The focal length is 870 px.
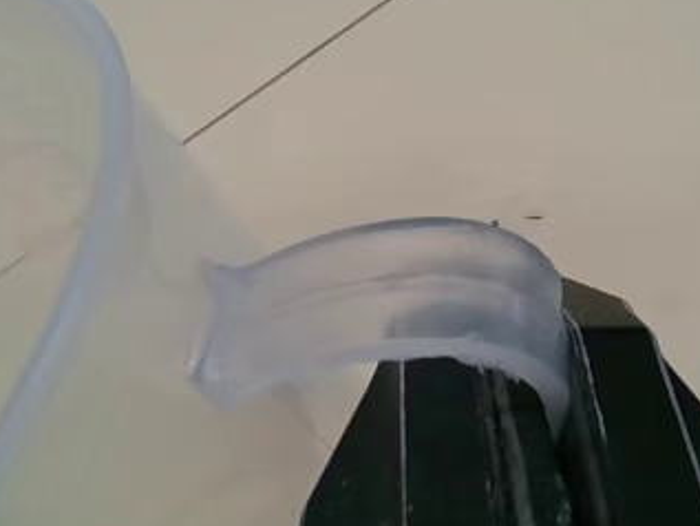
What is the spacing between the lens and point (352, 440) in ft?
0.21

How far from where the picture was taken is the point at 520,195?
0.22 m

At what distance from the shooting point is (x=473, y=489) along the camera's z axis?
60 mm

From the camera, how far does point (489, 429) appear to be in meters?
0.07

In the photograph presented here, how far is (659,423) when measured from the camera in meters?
0.06

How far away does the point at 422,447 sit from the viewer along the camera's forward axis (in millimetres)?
64

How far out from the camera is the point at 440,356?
71 millimetres

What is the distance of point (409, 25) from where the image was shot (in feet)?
0.96

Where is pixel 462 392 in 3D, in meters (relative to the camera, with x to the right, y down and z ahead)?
(0.009, 0.010, 0.067)

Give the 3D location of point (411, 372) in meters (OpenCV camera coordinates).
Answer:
(0.005, 0.009, 0.070)

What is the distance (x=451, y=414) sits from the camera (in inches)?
2.59
